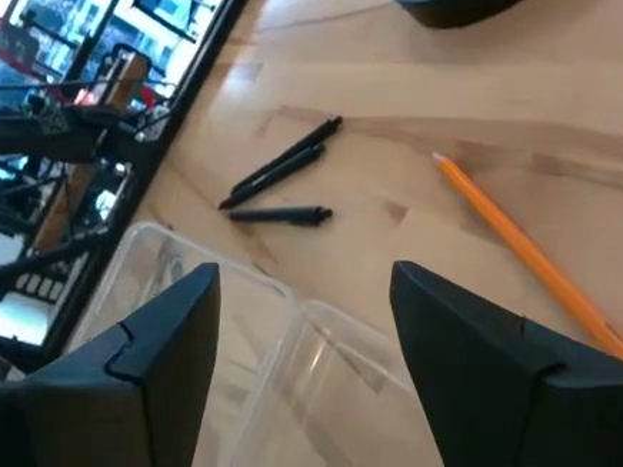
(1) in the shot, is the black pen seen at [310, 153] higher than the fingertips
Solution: Yes.
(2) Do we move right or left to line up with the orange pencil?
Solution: Right.
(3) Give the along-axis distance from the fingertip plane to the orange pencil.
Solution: 43 mm.
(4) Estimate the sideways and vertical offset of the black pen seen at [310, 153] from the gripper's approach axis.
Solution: 17 mm to the right, then 28 mm down.
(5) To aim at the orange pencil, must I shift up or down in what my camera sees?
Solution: Down.
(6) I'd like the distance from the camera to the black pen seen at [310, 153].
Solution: 351 mm.
